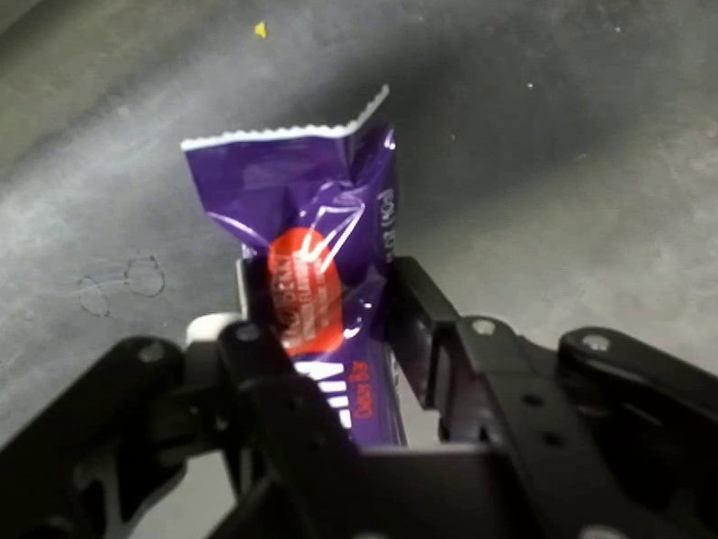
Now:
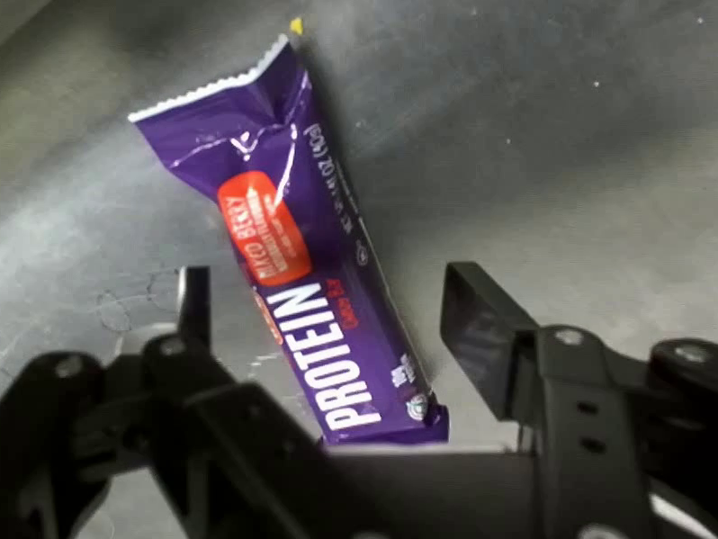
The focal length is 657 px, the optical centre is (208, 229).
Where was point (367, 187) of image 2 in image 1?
hidden
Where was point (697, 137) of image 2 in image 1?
[619, 134]
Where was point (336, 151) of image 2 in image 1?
hidden
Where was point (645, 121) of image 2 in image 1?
[573, 119]
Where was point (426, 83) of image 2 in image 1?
[379, 83]
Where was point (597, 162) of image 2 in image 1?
[533, 156]
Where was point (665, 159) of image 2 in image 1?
[592, 154]
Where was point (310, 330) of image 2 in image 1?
moved
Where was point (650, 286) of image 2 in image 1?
[582, 270]
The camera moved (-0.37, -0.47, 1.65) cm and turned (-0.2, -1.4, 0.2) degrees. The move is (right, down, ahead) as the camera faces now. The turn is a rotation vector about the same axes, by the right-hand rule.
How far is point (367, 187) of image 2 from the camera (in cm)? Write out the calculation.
Same point in image 1: hidden, so can't triangulate
Estimated depth ~ 19.8 cm
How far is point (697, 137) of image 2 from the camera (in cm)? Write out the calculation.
Same point in image 1: (619, 134)
Lens distortion: small
Corrected for the turn = (619, 134) rotated by (0.2, 1.4, -0.2) degrees = (642, 129)
Disparity in x = 642 - 697 = -55 px
Pixels from centre = 642 - 208 = 434 px
Depth = (focal length * move right - pixels from centre * move ahead) / disparity = (657 * (-0.37) - 434 * 1.65) / (-55) = (-243.09 - 716.1) / (-55) = -959.19 / (-55) = 17.4 cm
